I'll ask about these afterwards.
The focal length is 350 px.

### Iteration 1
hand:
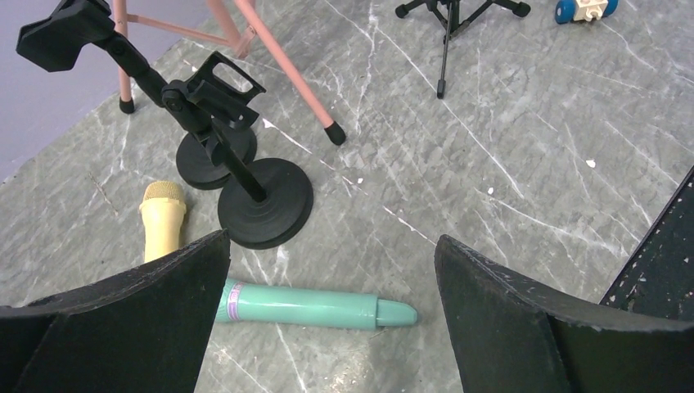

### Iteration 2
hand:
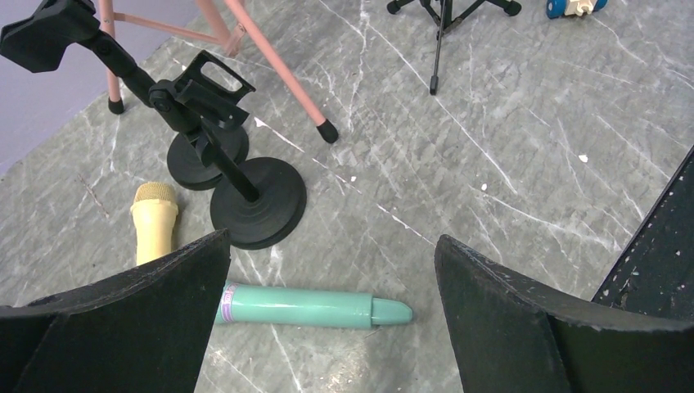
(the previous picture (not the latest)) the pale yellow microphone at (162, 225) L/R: left
